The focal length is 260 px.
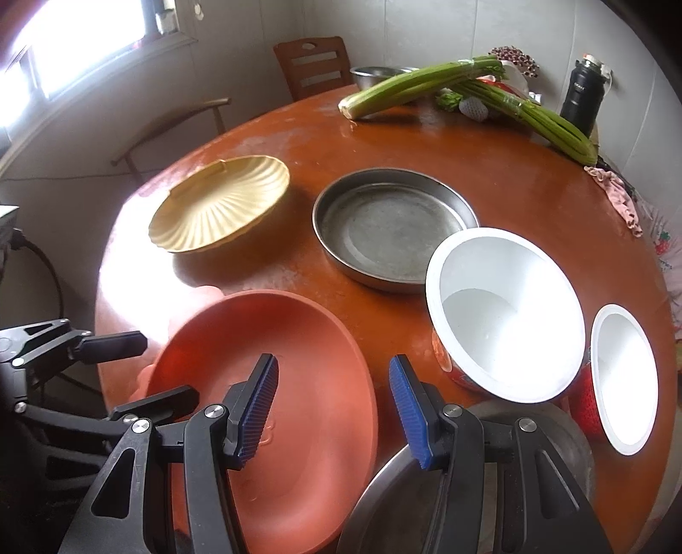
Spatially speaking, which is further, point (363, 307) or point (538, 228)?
point (538, 228)

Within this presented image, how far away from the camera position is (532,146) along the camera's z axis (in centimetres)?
35.2

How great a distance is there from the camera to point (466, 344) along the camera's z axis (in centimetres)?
15.4

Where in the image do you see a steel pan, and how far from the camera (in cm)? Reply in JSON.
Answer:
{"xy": [392, 225], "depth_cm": 22.0}

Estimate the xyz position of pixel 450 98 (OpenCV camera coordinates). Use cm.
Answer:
(24.1, -40.8, 40.6)

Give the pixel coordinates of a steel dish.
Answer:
(561,431)

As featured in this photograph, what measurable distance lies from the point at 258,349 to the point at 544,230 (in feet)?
1.01

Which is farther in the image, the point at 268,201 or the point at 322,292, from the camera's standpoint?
the point at 268,201

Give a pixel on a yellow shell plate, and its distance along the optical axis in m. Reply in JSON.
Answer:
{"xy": [222, 204], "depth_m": 0.244}

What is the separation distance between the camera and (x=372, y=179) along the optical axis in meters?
0.24

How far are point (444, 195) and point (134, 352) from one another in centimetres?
29.1

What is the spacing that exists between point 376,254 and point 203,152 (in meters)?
0.35

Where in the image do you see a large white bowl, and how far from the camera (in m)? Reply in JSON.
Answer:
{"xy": [503, 315], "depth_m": 0.162}

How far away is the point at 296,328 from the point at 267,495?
102mm

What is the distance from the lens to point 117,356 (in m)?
0.13

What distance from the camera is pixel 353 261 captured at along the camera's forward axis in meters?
0.20

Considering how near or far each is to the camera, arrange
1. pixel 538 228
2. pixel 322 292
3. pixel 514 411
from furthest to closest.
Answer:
pixel 538 228, pixel 322 292, pixel 514 411

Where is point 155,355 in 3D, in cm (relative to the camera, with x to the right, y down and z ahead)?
(-13.9, 4.9, 16.3)

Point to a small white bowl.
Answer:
(622, 379)

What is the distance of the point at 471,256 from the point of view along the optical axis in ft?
0.49

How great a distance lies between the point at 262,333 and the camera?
156 mm

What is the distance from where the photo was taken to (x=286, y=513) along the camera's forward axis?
10.2 cm
